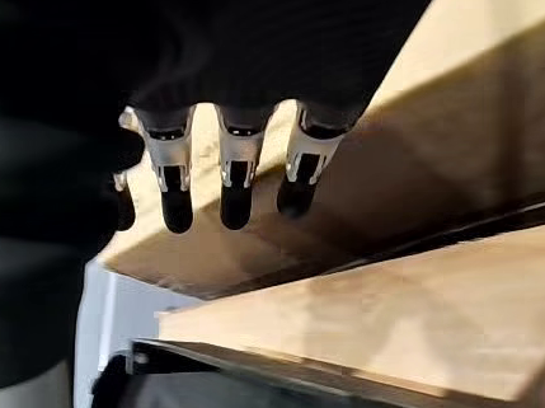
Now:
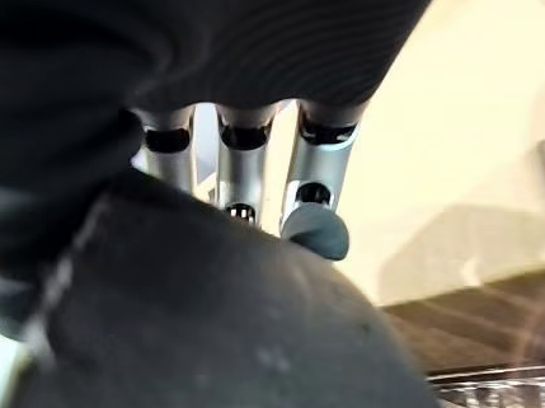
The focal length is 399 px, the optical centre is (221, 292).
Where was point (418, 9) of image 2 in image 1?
on the gripper
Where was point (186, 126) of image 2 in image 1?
on the gripper
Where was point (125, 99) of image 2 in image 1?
on the gripper
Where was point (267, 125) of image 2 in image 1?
on the gripper
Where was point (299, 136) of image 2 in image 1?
on the gripper
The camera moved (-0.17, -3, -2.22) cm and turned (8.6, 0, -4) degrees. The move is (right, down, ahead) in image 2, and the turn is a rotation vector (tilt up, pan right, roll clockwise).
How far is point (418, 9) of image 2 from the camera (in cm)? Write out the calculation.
Same point in image 1: it moves with the camera, so can't triangulate
Estimated depth ≈ 6.5 cm
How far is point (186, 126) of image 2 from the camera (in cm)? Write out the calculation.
Same point in image 1: it moves with the camera, so can't triangulate
Estimated depth ≈ 12.3 cm
